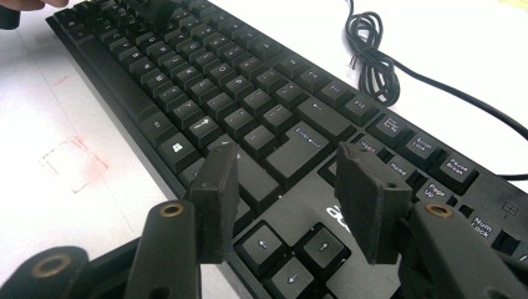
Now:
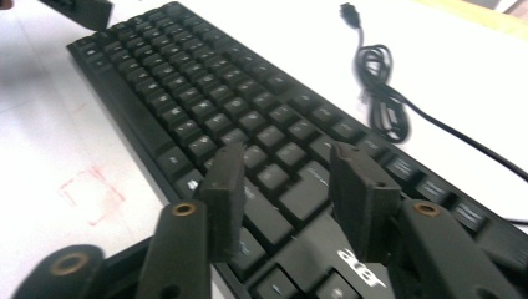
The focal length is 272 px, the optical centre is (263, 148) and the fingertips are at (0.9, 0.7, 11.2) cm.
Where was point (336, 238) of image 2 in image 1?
[325, 196]
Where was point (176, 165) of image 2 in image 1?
[159, 129]
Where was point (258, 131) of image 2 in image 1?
[244, 95]
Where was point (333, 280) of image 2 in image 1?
[321, 236]
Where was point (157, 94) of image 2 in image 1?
[141, 62]
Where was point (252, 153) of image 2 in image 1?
[237, 117]
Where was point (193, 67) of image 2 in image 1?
[178, 36]
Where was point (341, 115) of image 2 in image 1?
[329, 77]
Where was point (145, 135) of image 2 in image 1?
[128, 102]
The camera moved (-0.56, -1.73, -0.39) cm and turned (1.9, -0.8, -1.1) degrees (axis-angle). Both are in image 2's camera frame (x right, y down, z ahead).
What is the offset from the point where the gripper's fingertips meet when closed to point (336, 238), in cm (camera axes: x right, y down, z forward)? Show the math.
In image 1: (325, 196)
Lens distortion: small
With the camera's turn undone = (325, 196) rotated by (-1.9, 0.8, 1.1) degrees = (328, 207)
Parallax in y = 207 - 238 = -31 px
Pixels from centre = 207 - 148 = 59 px
Depth = (focal length * move down - pixels from centre * move ahead) / parallax = (272 * (-1.73) - 59 * (-0.39)) / (-31) = (-470.56 - (-23.01)) / (-31) = -447.55 / (-31) = 14.4 cm
Right of the camera = (x - centre x) * depth / focal length = (336 - 263) * 14.4 / 272 = 3.9 cm
Down from the camera = (y - centre y) * depth / focal length = (238 - 148) * 14.4 / 272 = 4.8 cm
Offset = (right, down, depth) - fingertips = (3.9, 4.8, 14.4) - (0.9, 0.7, 11.2) = (3.0, 4.1, 3.2) cm
Between the fingers? no
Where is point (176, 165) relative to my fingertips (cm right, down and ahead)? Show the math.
In image 1: (159, 129)
Lens distortion: small
With the camera's turn undone = (159, 129) rotated by (-1.9, 0.8, 1.1) degrees = (164, 136)
Parallax in y = 136 - 165 = -29 px
Pixels from centre = 136 - 148 = -12 px
Depth = (focal length * move down - pixels from centre * move ahead) / parallax = (272 * (-1.73) - (-12) * (-0.39)) / (-29) = (-470.56 - 4.68) / (-29) = -475.24 / (-29) = 16.4 cm
Right of the camera = (x - centre x) * depth / focal length = (176 - 263) * 16.4 / 272 = -5.2 cm
Down from the camera = (y - centre y) * depth / focal length = (165 - 148) * 16.4 / 272 = 1.0 cm
Offset = (right, down, depth) - fingertips = (-5.2, 1.0, 16.4) - (0.9, 0.7, 11.2) = (-6.1, 0.3, 5.2) cm
Between the fingers? no
